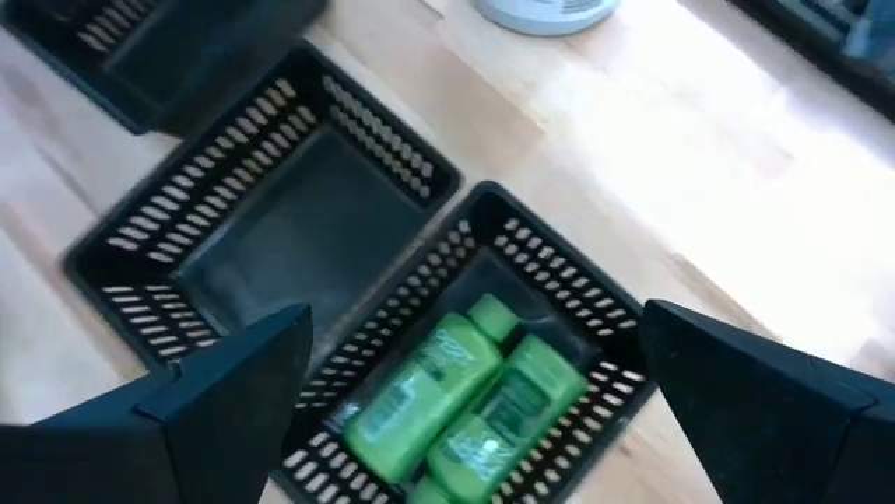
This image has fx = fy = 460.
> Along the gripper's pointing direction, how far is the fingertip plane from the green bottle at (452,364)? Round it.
About 3 inches
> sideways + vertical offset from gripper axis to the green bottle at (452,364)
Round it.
Left by 0 inches; down by 3 inches
